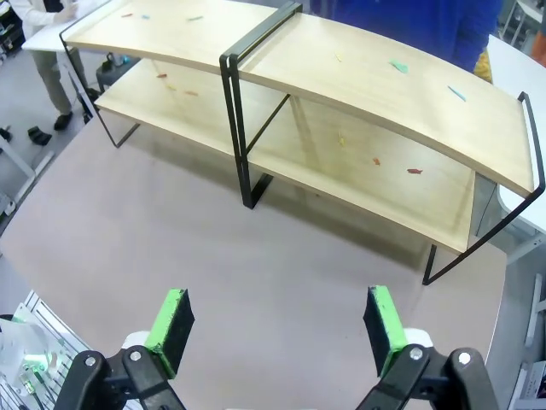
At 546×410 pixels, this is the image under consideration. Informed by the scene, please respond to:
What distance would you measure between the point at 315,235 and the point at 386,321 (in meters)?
0.516

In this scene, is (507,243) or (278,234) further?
(507,243)

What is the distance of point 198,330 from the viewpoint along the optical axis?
1.733 ft

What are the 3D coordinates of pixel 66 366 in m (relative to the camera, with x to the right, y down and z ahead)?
(-0.530, 0.395, 0.585)

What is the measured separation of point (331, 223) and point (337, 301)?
0.163 m

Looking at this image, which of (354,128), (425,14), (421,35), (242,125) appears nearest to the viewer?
(242,125)

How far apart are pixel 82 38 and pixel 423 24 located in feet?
2.558

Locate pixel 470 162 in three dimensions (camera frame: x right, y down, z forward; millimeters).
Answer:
(224, -55, 296)

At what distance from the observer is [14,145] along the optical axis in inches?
73.00

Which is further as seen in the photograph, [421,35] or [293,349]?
[421,35]

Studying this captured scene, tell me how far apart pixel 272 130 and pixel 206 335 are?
0.393 meters

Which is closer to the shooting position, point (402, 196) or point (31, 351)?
point (402, 196)

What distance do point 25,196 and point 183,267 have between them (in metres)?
1.876

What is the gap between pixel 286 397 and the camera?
468 mm

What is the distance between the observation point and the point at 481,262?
578 mm

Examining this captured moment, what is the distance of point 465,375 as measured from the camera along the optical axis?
0.071 meters

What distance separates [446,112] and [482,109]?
7.1 cm

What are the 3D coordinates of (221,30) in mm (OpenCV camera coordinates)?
(-79, -273, 406)

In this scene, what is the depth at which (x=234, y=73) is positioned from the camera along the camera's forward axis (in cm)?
35.3

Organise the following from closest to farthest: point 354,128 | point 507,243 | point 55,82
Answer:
point 354,128 < point 507,243 < point 55,82

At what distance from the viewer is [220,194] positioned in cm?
66.6

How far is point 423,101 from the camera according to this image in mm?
330

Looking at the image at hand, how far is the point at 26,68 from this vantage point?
8.032ft
